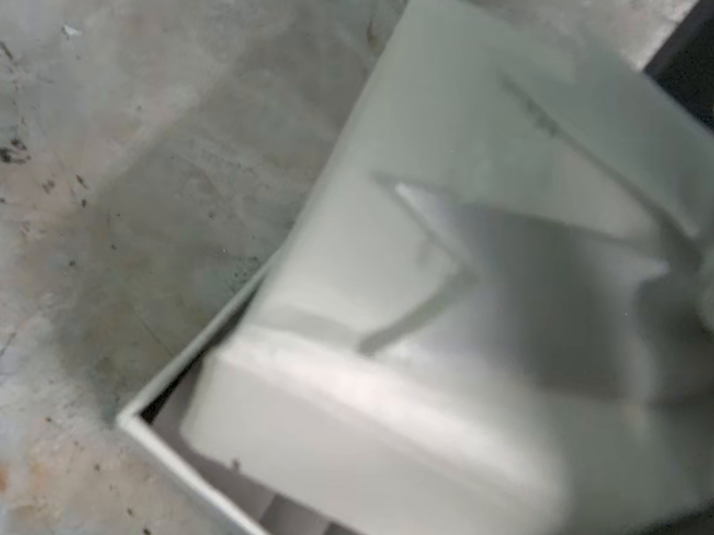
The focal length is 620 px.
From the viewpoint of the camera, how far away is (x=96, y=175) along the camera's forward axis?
4.60 inches

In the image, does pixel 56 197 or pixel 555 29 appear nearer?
pixel 56 197

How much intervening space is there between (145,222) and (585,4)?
0.401 ft

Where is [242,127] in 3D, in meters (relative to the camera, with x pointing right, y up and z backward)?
(-0.025, 0.027, -0.130)

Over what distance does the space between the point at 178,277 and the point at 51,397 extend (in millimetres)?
32

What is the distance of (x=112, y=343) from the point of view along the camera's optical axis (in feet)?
0.362

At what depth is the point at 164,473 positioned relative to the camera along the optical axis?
10.7 cm

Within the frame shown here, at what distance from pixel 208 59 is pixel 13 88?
40 mm

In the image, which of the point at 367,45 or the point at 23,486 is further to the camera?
the point at 367,45

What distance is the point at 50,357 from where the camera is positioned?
10.6 cm

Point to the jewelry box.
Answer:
[197,486]

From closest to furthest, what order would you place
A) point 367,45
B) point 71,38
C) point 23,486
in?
point 23,486
point 71,38
point 367,45

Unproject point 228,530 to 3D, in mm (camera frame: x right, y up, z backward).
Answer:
(-24, -46, -108)

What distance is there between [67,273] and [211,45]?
0.056 metres

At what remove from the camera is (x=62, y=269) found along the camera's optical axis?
110mm

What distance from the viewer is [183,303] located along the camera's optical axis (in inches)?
4.60

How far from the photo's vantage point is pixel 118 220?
116mm

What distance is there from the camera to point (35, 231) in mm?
110
